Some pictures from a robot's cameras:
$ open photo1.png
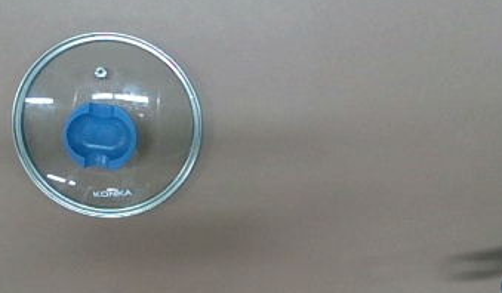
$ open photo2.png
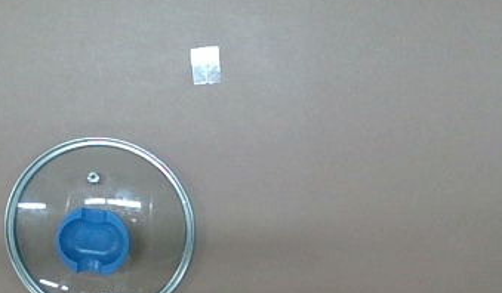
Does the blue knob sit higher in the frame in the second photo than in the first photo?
no
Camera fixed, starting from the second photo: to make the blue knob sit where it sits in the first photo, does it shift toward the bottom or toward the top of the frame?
toward the top
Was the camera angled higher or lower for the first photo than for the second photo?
lower
